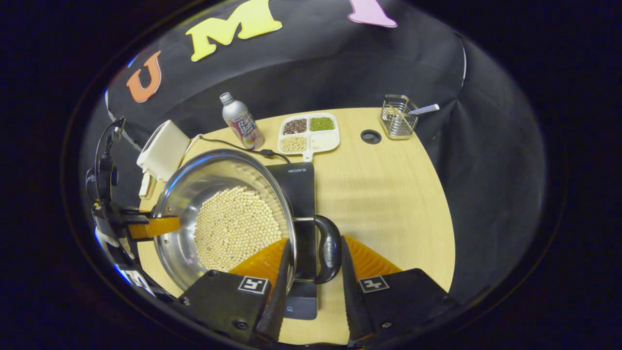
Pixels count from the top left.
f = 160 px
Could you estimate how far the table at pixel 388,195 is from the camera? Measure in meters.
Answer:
0.275
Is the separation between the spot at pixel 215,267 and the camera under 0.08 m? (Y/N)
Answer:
N
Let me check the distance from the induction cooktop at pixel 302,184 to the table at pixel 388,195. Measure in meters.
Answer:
0.166
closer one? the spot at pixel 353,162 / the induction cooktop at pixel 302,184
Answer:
induction cooktop at pixel 302,184
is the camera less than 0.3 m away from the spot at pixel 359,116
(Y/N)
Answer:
N
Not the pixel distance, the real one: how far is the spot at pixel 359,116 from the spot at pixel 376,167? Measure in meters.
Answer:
0.199
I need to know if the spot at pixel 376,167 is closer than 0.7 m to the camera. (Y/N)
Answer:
Y
